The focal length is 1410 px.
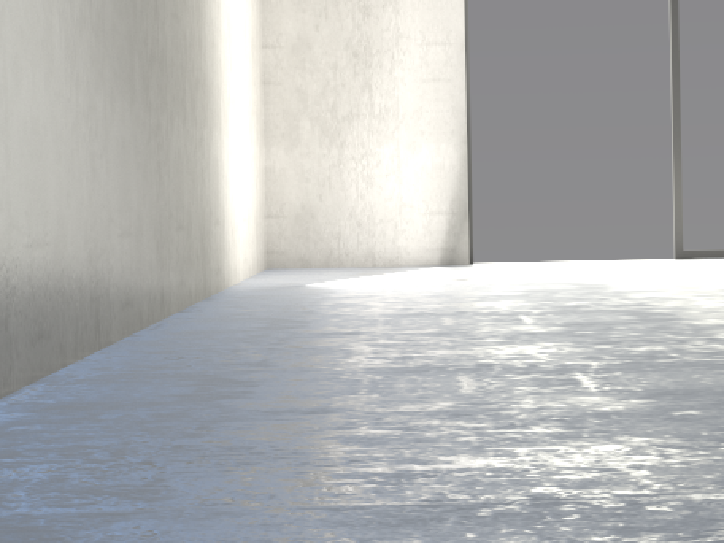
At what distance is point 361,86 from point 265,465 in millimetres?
6268

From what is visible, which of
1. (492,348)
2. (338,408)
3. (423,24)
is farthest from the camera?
(423,24)

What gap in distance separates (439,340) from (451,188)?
4.39 metres

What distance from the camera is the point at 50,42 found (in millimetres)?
3420

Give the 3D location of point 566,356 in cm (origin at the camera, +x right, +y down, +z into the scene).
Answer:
(51, 21, 350)

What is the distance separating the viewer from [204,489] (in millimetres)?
1998

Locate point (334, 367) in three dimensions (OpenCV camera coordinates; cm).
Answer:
(-7, 23, 339)

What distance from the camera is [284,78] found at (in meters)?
8.29

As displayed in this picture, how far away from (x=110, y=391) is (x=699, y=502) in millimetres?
1584

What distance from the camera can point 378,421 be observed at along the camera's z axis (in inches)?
101

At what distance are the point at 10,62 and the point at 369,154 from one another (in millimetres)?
5277

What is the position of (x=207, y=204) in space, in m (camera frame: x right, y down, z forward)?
(-0.65, -0.29, 5.99)

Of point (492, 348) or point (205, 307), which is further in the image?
point (205, 307)

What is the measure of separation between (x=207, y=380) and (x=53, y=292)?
19.2 inches

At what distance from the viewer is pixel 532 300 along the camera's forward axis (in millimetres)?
5365

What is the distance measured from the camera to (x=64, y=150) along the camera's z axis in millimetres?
3551

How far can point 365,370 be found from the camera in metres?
3.31

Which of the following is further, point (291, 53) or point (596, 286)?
point (291, 53)

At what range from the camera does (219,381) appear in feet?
10.4

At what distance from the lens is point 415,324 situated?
4.48m

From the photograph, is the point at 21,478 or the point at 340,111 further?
the point at 340,111

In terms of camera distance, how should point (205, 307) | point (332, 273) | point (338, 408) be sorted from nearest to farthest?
point (338, 408) → point (205, 307) → point (332, 273)

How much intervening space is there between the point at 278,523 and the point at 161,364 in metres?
1.82
